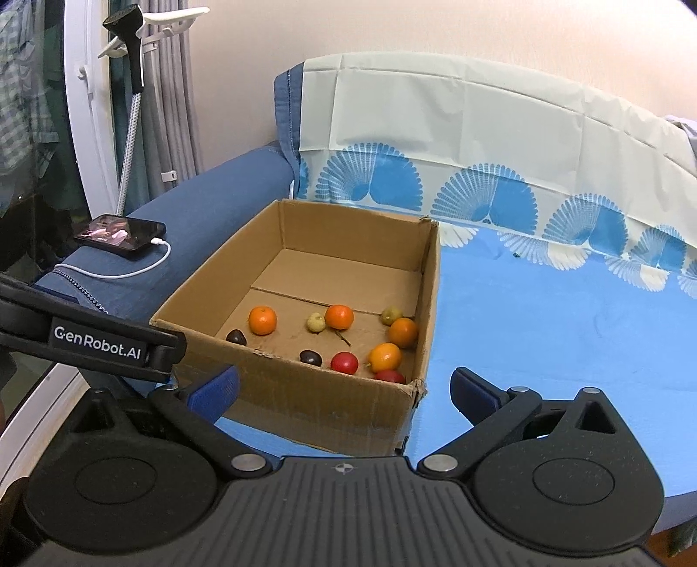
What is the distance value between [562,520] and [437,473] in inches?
1.06

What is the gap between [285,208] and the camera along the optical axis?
0.554 m

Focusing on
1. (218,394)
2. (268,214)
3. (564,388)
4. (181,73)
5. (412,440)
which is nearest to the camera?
(218,394)

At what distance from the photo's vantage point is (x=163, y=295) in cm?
38.0

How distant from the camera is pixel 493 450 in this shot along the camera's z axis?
0.062 meters

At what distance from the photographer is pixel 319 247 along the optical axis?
583mm

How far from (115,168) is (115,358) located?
1128mm

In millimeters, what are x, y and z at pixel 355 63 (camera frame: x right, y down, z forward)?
(23, -548, 645)

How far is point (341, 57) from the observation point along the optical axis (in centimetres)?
65.2

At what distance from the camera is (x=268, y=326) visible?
414 mm

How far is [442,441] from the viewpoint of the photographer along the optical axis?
334 millimetres

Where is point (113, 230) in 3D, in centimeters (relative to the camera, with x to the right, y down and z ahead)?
(-33.0, -8.7, 37.3)

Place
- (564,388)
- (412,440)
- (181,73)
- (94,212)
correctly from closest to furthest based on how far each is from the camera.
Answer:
(412,440) < (564,388) < (181,73) < (94,212)

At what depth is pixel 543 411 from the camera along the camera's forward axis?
3.09 inches

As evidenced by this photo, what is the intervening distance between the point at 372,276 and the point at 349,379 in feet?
1.008

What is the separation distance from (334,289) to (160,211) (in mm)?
315

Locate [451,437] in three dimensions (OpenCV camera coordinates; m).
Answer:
(0.122, 0.168, 0.337)

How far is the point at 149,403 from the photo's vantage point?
0.263 ft

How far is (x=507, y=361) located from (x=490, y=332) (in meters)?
0.064

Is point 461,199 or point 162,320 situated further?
point 461,199

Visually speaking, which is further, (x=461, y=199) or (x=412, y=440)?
(x=461, y=199)

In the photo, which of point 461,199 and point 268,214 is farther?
point 461,199

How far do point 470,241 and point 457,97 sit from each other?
0.341 metres
